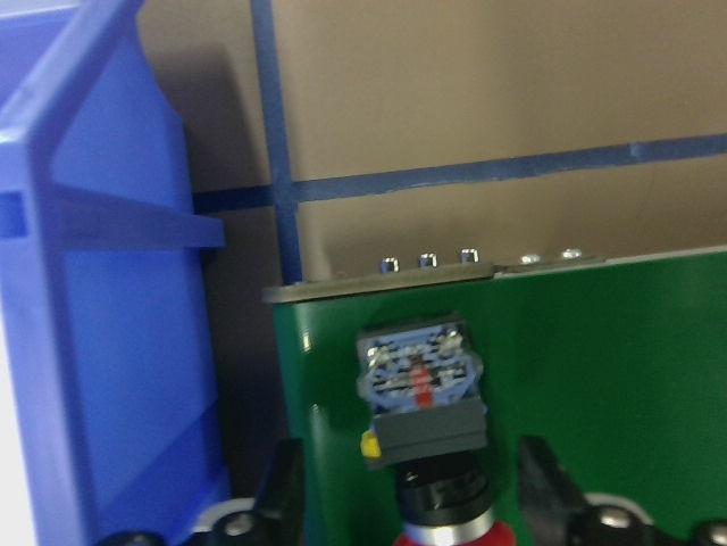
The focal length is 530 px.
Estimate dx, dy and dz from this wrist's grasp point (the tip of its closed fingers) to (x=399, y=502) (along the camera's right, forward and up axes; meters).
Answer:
(-0.002, 0.003, -0.013)

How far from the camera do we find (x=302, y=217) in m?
0.248

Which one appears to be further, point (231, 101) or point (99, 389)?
point (231, 101)

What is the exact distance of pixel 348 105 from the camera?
0.246 metres

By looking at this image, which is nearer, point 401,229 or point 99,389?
point 99,389

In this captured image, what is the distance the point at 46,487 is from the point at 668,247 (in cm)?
25.8

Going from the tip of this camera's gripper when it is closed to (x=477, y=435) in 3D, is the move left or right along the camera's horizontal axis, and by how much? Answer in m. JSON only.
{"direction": "right", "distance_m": 0.021}

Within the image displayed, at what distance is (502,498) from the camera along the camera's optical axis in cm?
17.6

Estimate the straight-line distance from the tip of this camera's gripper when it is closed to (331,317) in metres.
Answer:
0.052

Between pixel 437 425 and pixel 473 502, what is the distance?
0.080 feet

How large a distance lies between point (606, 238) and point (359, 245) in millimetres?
117

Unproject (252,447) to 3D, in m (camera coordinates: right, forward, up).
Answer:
(-0.054, 0.252, -0.082)

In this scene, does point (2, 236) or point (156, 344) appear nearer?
point (2, 236)

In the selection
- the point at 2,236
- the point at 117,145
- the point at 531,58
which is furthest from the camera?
the point at 531,58

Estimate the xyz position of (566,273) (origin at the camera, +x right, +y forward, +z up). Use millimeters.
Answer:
(66, 173, 0)

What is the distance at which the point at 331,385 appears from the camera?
6.90 inches

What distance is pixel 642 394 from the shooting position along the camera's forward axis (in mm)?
175

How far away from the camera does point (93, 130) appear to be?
152 mm

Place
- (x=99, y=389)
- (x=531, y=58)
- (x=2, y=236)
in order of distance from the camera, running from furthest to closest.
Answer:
(x=531, y=58), (x=99, y=389), (x=2, y=236)

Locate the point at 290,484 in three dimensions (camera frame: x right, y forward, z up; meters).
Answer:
(-0.019, 0.129, -0.051)

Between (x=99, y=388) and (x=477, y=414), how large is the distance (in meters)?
0.107

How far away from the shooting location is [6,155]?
0.111m

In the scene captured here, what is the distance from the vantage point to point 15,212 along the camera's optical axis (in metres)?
0.111

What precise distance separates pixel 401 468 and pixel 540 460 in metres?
0.045

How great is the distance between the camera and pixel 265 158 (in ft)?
0.812

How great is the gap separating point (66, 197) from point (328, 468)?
0.114 metres

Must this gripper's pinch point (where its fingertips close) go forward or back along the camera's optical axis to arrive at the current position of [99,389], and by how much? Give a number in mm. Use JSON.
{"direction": "back", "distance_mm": 19}
